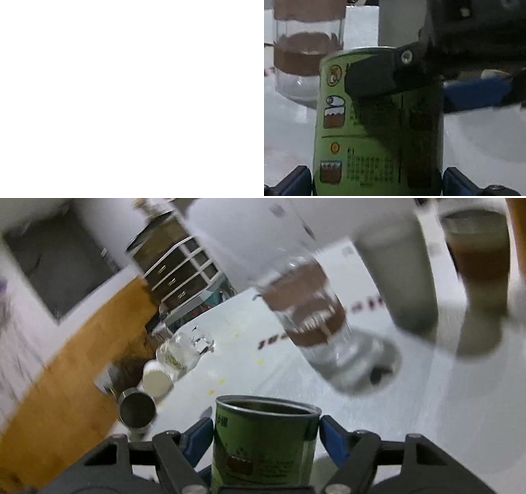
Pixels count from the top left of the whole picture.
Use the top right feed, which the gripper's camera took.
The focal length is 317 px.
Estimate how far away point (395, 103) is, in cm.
13.6
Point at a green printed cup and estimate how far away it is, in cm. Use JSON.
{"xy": [378, 133], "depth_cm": 13.4}
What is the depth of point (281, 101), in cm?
31.2
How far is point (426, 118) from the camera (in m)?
0.14
